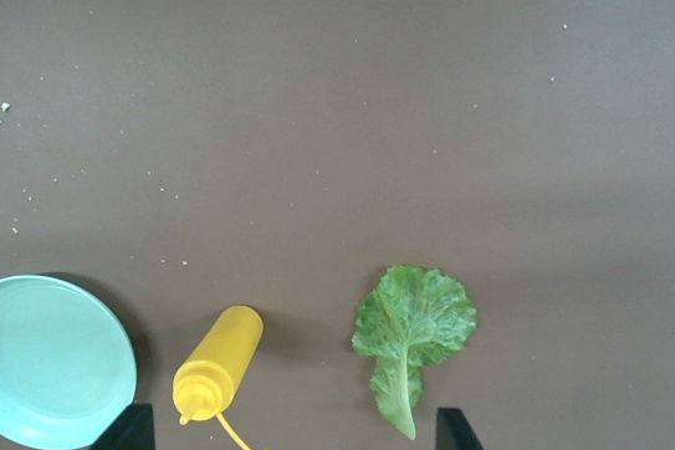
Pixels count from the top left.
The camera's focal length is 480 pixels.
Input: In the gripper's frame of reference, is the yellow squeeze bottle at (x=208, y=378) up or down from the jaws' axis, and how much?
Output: down 6.1 centimetres
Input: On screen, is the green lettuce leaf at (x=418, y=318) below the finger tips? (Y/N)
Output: N
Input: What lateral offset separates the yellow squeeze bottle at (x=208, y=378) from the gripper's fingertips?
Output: left 7.8 centimetres
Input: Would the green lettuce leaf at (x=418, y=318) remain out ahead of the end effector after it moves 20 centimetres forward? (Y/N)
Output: Y
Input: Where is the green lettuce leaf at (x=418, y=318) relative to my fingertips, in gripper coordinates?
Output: right 9.9 centimetres; down 5.0 centimetres; forward 30.5 centimetres
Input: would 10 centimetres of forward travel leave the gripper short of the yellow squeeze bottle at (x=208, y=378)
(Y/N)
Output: Y
